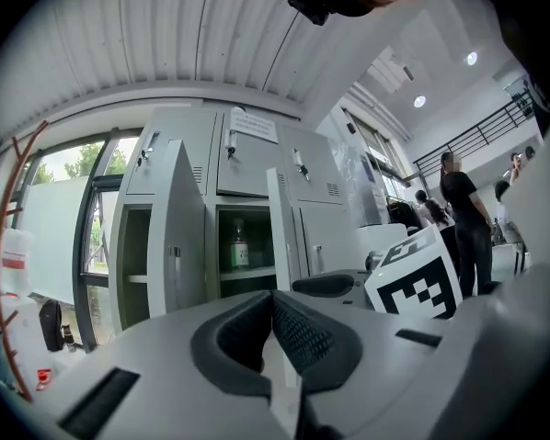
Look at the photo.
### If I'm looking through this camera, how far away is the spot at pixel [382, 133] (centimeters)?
384.5

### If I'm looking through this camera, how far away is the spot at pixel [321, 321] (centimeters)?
6.2

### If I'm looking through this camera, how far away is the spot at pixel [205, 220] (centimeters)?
38.6

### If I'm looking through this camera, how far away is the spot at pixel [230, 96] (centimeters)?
113.6

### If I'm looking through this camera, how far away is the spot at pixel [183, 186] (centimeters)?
19.2

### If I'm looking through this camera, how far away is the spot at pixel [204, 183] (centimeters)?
41.3

